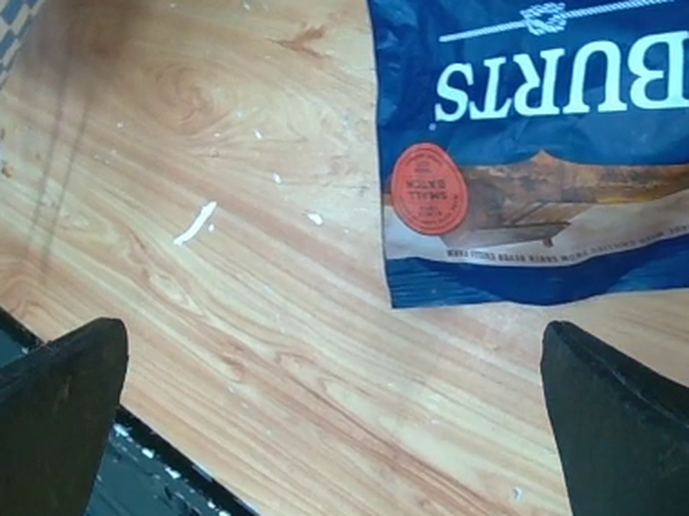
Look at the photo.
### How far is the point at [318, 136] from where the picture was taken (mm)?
That's 281 mm.

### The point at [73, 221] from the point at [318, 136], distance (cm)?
Around 17.6 cm.

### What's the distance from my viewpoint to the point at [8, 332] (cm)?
Somewhere near 44.1 cm.

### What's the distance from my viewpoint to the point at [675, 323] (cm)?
The point at [675, 323] sits about 20.5 cm away.

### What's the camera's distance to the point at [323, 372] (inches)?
11.3 in, roughly.

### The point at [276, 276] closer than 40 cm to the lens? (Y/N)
Y

